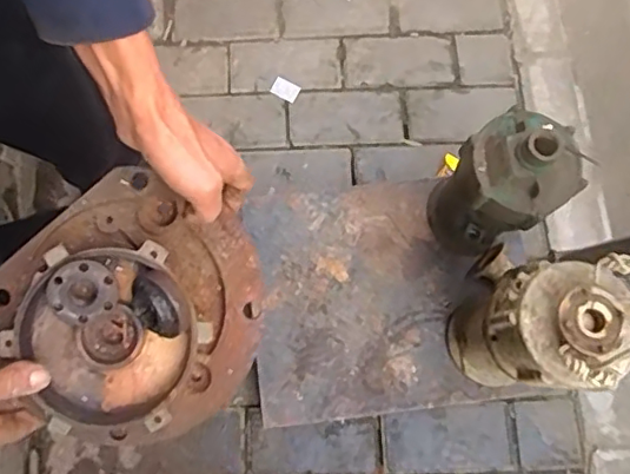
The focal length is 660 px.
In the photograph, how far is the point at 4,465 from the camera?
3.843ft

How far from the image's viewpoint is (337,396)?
3.902ft

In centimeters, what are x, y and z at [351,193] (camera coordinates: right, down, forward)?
(6.8, -8.6, 125.9)

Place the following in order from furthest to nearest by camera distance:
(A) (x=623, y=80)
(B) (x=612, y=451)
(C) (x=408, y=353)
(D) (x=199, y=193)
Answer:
(A) (x=623, y=80), (B) (x=612, y=451), (C) (x=408, y=353), (D) (x=199, y=193)

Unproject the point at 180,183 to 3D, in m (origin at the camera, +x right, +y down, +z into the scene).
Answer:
(-0.100, -0.041, 0.481)

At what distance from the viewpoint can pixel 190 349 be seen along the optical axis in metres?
0.568

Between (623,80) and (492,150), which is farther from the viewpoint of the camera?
(623,80)

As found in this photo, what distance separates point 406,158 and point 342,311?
1.253 ft

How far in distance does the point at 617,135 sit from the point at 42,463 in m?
1.537

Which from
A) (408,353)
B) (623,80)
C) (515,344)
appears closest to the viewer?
(515,344)

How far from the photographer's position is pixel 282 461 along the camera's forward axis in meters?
1.288

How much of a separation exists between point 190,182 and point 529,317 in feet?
1.722

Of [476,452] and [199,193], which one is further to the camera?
[476,452]

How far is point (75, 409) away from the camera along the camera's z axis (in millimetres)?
553

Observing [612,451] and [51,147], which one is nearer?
[51,147]

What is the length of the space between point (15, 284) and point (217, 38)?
0.999m

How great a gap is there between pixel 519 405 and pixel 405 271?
0.356 meters

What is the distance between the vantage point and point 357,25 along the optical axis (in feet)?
4.805

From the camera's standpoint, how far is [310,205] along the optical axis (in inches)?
49.13

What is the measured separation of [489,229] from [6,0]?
0.756 metres

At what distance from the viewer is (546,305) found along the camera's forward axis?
0.845 m

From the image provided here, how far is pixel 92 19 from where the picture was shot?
425 mm

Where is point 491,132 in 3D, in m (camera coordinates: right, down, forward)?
(0.251, -0.152, 0.936)
